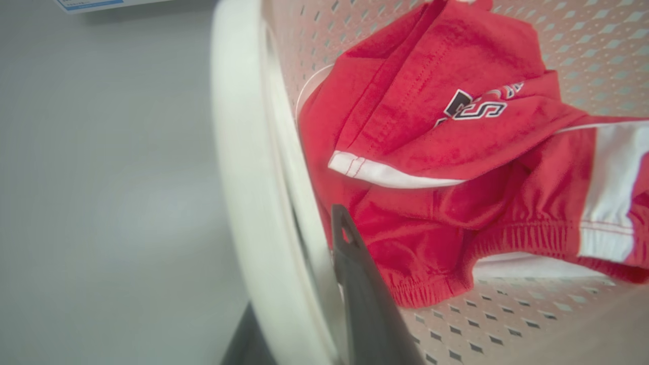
(1) Looking at this photo, what's the depth of the spot at (176, 250)? Measure in inches.
Solution: 7.9 in
(2) The spot at (355, 82) — depth? Measure in inches.
Solution: 6.9 in
(3) how far away is the spot at (108, 176) from the camera in this shot
Measure in inches.
Solution: 7.3 in
(4) How far is the spot at (314, 86) from me, looking through this camera? Measure in inches.
Solution: 7.6 in
